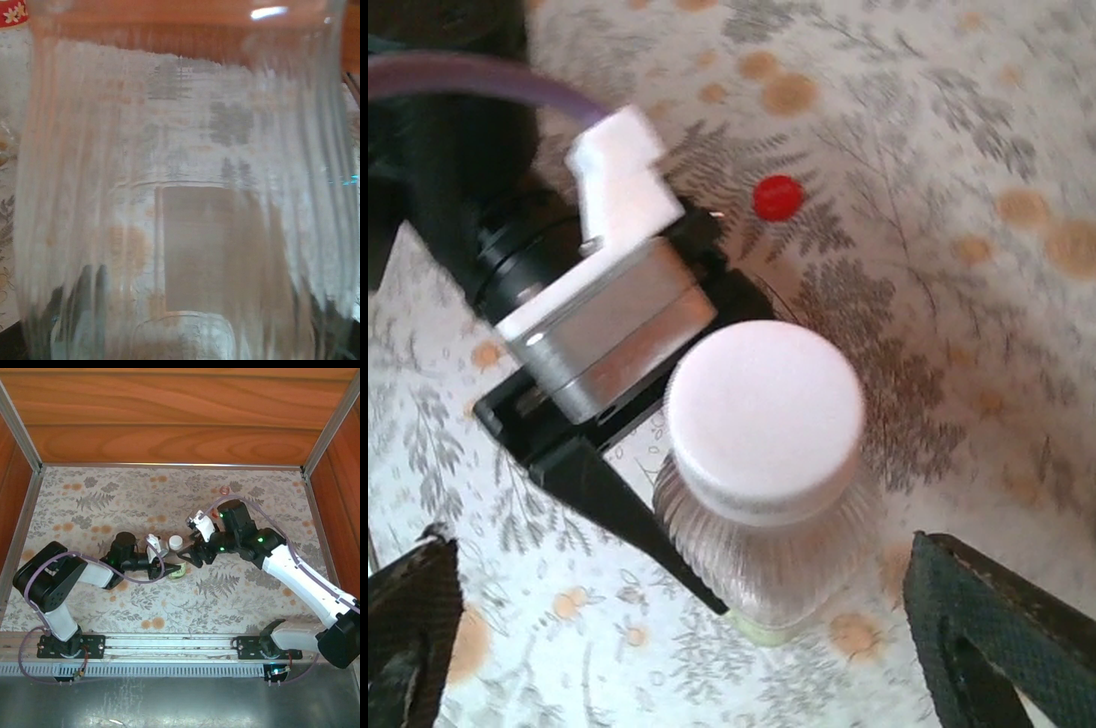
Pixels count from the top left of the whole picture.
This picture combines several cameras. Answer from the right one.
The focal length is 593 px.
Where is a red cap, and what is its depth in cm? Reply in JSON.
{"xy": [778, 194], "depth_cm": 37.0}
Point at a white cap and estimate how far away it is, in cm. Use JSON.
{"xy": [769, 413], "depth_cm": 11.3}
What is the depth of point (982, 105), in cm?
37.5
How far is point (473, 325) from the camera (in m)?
0.41
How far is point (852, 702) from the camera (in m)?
0.26
